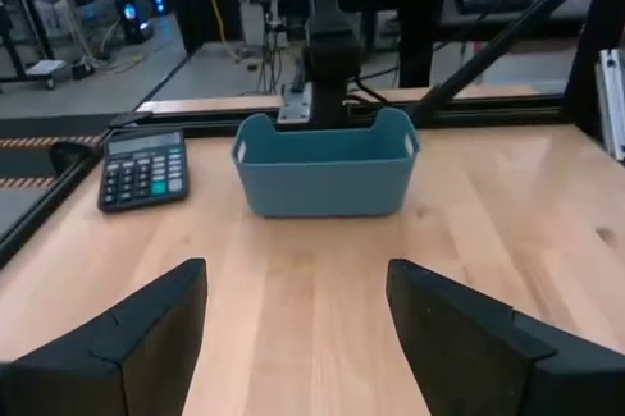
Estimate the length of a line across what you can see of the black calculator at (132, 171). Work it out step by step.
Actual span ~ 11.8 cm
Opposite edges: (102, 173), (187, 169)
Span in the image = sqrt((187 - 102)**2 + (173 - 169)**2) = 85 px
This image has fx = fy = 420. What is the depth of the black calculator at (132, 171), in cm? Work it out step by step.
Distance = focal length * actual span / span in the image = 420 * 11.8 / 85 = 58.3 cm
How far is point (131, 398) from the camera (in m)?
0.061
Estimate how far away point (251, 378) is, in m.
0.320
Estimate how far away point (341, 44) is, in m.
0.579
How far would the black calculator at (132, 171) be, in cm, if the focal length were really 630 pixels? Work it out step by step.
Distance = focal length * actual span / span in the image = 630 * 11.8 / 85 = 87.5 cm
